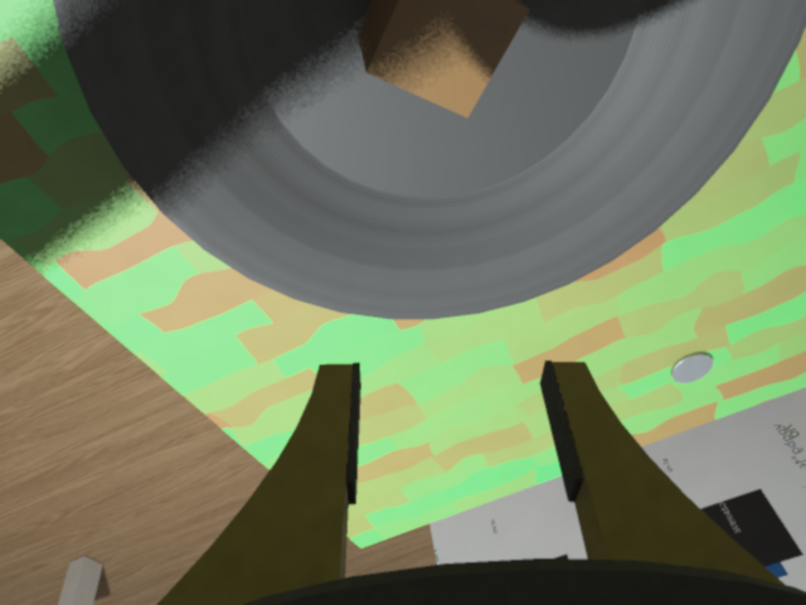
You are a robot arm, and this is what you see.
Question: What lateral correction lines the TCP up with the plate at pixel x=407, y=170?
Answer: 0.004 m left.

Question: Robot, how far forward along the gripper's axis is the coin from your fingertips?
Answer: 0.165 m.

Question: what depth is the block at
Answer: 0.179 m.

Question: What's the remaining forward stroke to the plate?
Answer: 0.146 m.

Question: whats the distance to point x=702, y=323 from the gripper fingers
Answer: 0.274 m.

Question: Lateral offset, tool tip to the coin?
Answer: 0.161 m right.

